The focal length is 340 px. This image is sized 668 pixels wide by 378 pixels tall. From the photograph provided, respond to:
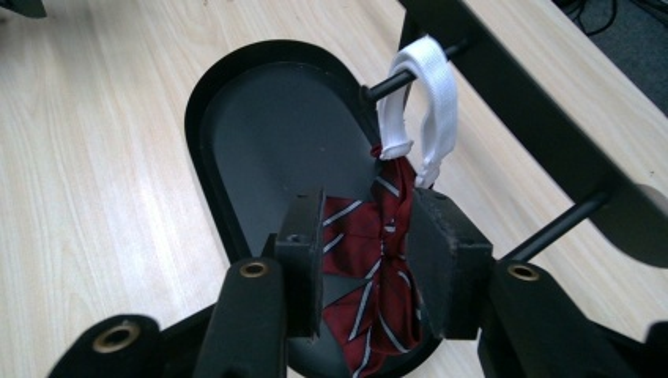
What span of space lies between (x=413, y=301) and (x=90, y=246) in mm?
263

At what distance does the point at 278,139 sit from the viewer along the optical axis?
31.3cm

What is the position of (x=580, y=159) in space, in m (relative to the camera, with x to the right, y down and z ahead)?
(0.075, -0.009, 0.103)

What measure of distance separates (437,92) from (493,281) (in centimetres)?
6.8

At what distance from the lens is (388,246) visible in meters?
0.218

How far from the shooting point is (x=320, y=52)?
317mm

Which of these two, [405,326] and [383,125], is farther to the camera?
[405,326]

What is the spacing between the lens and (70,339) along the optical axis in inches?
10.14

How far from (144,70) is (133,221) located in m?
0.161

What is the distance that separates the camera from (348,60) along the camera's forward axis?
347mm

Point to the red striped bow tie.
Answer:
(371,284)

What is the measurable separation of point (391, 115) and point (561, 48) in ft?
1.020

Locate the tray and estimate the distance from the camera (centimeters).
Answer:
(207, 118), 32.1 centimeters

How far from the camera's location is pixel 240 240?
281mm

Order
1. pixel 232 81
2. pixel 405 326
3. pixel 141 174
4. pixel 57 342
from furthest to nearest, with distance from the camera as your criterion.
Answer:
pixel 232 81 → pixel 141 174 → pixel 57 342 → pixel 405 326

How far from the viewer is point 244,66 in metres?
0.331

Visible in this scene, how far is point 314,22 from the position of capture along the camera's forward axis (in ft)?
1.199

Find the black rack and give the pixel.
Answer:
[520,87]

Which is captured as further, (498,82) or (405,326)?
(405,326)

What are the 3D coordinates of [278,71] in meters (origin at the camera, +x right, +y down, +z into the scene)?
(-0.055, -0.116, 0.338)
